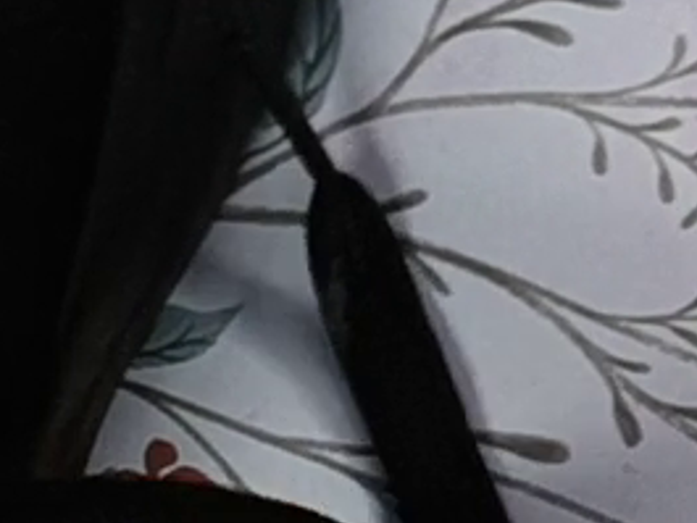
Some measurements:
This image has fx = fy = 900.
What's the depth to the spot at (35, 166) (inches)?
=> approx. 3.2 inches
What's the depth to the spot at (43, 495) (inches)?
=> approx. 3.8 inches
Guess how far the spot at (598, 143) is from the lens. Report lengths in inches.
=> approx. 3.8 inches
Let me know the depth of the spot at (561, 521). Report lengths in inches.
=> approx. 3.9 inches
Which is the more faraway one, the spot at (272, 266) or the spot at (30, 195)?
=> the spot at (272, 266)
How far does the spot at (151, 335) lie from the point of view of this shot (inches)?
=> approx. 4.5 inches
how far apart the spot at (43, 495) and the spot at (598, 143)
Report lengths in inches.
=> approx. 2.9 inches
